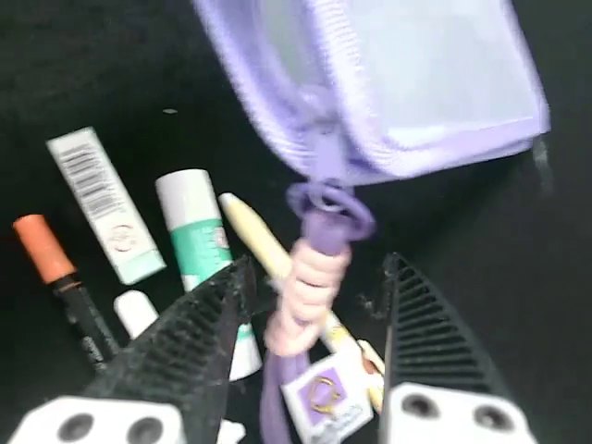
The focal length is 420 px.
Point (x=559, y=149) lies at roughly 246 mm from the camera.
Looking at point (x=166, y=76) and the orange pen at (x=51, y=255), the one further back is point (x=166, y=76).
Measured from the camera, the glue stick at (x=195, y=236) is 162 mm away.
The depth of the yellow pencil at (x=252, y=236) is 180 mm.
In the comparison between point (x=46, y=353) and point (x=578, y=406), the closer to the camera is point (x=46, y=353).
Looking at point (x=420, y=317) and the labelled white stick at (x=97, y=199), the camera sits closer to point (x=420, y=317).
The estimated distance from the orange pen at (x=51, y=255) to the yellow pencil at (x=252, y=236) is 75 mm.
